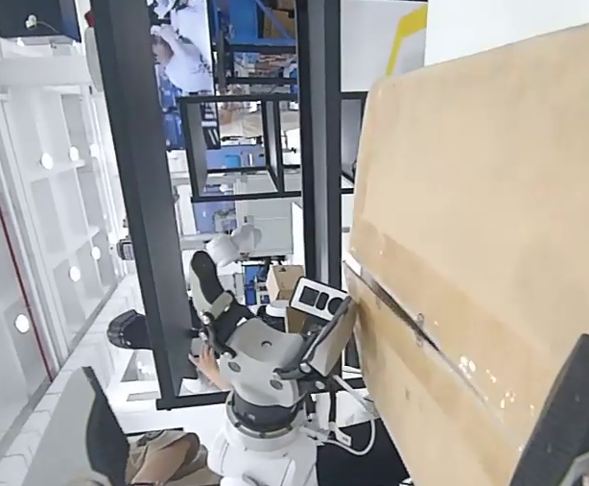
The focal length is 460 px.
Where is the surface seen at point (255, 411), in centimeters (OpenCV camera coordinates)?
(-3.7, 15.1, 39.7)

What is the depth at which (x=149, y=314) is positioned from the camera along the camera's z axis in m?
0.84

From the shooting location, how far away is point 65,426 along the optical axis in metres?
0.10

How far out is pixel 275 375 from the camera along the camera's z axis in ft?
1.19

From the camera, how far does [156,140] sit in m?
1.00

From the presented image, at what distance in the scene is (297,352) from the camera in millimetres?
370

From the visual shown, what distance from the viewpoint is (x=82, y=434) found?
0.09 meters

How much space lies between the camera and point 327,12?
78.0cm

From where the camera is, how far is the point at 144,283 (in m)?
0.83

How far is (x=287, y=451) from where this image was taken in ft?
1.42
